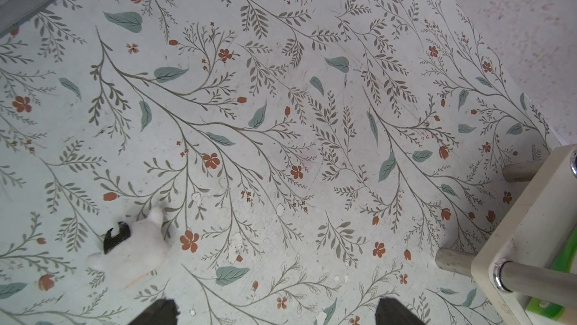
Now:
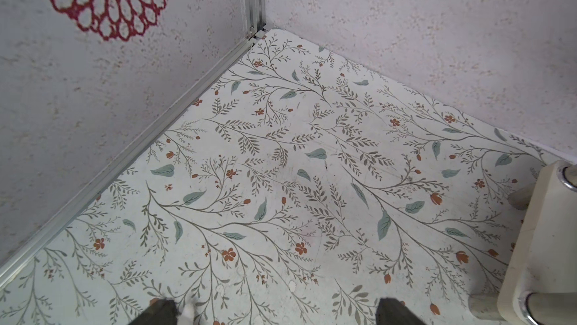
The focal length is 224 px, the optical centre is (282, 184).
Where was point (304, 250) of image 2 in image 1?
[300, 175]
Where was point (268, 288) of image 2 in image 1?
[252, 207]
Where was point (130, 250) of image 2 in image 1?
[74, 125]
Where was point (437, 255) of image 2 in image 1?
[426, 208]
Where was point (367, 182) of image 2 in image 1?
[384, 115]
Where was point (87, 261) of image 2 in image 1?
[4, 124]
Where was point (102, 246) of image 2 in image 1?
[27, 109]
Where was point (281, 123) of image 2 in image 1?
[303, 4]
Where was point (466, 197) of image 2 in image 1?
[470, 158]
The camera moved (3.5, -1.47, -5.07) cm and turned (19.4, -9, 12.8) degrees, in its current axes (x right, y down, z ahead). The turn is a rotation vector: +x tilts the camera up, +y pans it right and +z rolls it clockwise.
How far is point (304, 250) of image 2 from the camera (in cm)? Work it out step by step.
In image 1: (300, 175)
Lens distortion: small
Without the rotation = (300, 175) rotated by (-19.4, 9, -12.8) degrees = (344, 245)
Parallax in x = 344 - 304 = 40 px
Pixels from centre = 344 - 282 = 62 px
Depth = (focal length * move right - pixels from centre * move ahead) / parallax = (224 * 3.5 - 62 * (-5.07)) / 40 = (784 - (-314.34)) / 40 = 1098.34 / 40 = 27.5 cm
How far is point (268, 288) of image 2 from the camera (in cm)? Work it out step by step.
In image 1: (252, 207)
Lens distortion: small, but non-square pixels can throw off triangulation
Estimated depth ≈ 25.8 cm
